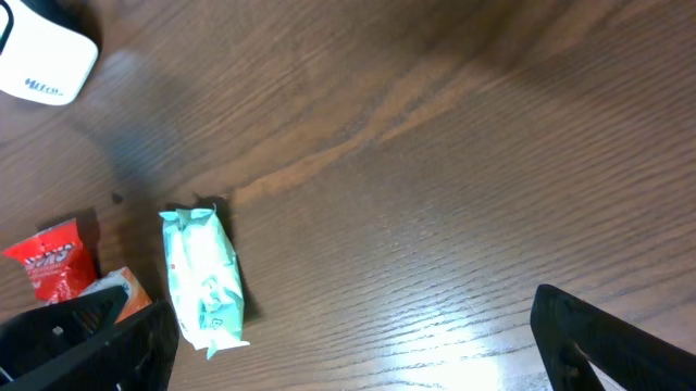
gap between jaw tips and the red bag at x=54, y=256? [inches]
approximately 15.8 inches
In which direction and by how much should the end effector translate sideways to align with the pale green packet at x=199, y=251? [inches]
left 4.8 inches
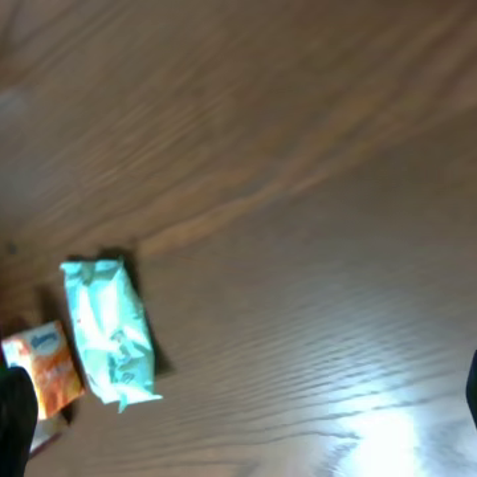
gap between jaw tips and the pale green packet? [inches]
approximately 11.0 inches
